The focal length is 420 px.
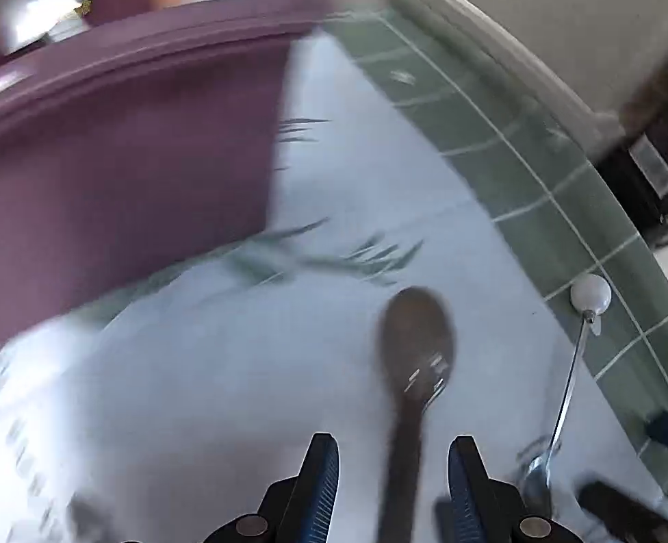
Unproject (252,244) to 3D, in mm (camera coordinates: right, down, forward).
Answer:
(-34, -12, 175)

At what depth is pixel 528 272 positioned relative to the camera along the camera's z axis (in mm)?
196

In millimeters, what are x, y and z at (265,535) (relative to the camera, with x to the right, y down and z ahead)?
(-15, 51, 71)

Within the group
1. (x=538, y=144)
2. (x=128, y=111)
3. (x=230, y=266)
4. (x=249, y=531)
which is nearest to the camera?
(x=249, y=531)

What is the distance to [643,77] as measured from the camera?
176 millimetres

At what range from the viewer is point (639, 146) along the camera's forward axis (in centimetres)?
19.7

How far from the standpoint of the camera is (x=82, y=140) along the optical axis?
0.298 feet

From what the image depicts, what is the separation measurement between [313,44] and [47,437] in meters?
0.268

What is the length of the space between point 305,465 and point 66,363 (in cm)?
10.5

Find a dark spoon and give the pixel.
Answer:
(405, 420)

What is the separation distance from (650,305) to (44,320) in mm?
290

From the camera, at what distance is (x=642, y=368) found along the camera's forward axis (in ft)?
0.589

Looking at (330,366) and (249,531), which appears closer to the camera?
(249,531)

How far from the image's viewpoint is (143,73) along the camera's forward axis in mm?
80

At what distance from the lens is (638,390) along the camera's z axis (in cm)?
17.3

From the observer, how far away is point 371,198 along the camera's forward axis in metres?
0.199

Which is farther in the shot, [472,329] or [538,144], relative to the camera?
[538,144]

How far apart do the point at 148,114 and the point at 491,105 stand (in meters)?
0.211
